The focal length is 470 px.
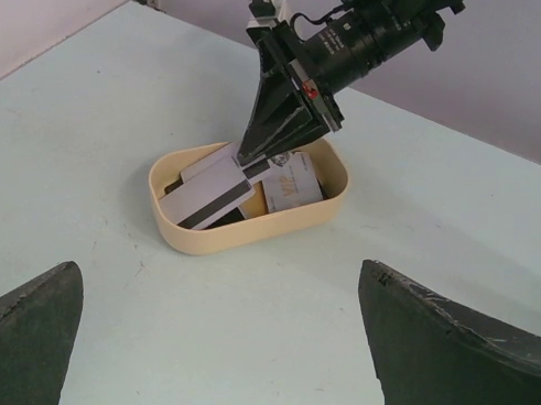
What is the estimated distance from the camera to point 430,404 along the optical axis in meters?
0.101

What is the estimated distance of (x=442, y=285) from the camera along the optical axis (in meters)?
0.452

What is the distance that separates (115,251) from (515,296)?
14.61 inches

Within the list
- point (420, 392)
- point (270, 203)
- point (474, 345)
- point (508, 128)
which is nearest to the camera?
point (474, 345)

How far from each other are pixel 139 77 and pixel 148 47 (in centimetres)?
6.6

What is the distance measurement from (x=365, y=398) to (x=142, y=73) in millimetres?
457

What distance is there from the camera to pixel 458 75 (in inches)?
24.94

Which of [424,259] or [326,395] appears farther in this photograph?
[424,259]

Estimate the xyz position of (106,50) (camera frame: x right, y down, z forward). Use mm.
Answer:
(-221, -205, 619)

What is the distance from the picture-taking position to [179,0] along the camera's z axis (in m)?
0.741

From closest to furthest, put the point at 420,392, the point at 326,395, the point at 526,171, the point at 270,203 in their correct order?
the point at 420,392 → the point at 326,395 → the point at 270,203 → the point at 526,171

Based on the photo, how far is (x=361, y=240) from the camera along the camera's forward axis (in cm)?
47.2

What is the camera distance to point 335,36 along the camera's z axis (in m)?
0.419

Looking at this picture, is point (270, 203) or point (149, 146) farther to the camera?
point (149, 146)

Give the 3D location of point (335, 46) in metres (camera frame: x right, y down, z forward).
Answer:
(0.055, -0.135, 0.419)

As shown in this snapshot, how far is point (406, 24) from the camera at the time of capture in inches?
15.85

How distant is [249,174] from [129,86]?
0.230 meters

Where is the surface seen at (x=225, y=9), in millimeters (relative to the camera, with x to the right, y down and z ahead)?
(-70, -292, 717)

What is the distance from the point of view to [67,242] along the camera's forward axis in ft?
1.382

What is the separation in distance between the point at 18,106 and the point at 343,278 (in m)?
0.413

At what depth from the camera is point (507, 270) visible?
47.5 cm

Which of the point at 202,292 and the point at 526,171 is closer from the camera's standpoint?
the point at 202,292

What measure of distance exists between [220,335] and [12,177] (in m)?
0.270
